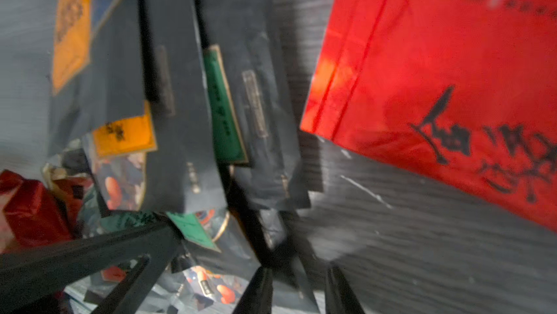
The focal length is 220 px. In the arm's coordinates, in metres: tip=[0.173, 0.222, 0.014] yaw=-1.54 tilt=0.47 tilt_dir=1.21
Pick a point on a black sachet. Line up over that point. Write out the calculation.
Black sachet: at (299, 293)
Where the gripper would land: (307, 276)
Error right in the image ≈ -0.002 m
Error up in the image ≈ -0.009 m
Image right, in the arm's axes = (cos(yaw), sin(yaw)) = (cos(-1.54), sin(-1.54)) = (0.031, -1.000)
Image up, in the arm's axes = (-sin(yaw), cos(yaw)) = (1.000, 0.031)
Move = error right · image right + error up · image up = -0.002 · (0.031, -1.000) + (-0.009) · (1.000, 0.031) = (-0.009, 0.002) m
Target = tip + move = (0.173, 0.222) + (-0.009, 0.002) = (0.164, 0.224) m
Length of the move = √((-0.009)² + 0.002²) = 0.009 m
Lined up before the move (within 0.02 m)? 0.009 < 0.02, so yes
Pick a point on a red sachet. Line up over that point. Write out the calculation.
Red sachet: at (475, 89)
Where the gripper would land: (307, 276)
Error right in the image ≈ 0.045 m
Error up in the image ≈ 0.074 m
Image right, in the arm's axes = (cos(yaw), sin(yaw)) = (cos(-1.54), sin(-1.54)) = (0.031, -1.000)
Image up, in the arm's axes = (-sin(yaw), cos(yaw)) = (1.000, 0.031)
Move = error right · image right + error up · image up = 0.045 · (0.031, -1.000) + 0.074 · (1.000, 0.031) = (0.075, -0.043) m
Target = tip + move = (0.173, 0.222) + (0.075, -0.043) = (0.248, 0.179) m
Length of the move = √(0.075² + (-0.043)²) = 0.086 m
Lined up before the move (within 0.02 m)? 0.086 ≥ 0.02, so no
